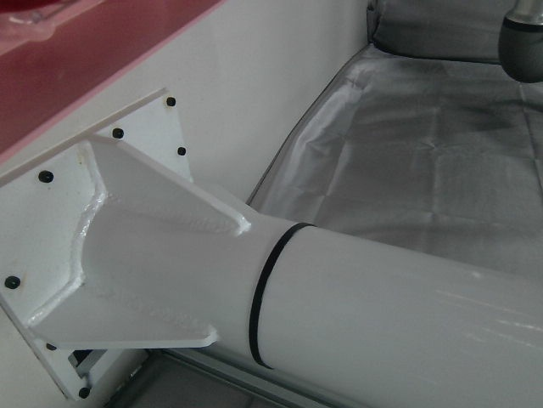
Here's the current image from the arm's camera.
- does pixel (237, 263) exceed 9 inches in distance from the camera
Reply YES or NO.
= YES.
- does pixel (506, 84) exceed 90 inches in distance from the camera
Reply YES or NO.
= NO.
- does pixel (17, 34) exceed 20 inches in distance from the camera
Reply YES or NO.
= NO.
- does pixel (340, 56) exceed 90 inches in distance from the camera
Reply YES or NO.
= NO.
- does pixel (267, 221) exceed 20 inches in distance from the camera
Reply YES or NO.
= NO.
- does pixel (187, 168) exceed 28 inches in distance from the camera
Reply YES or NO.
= NO.
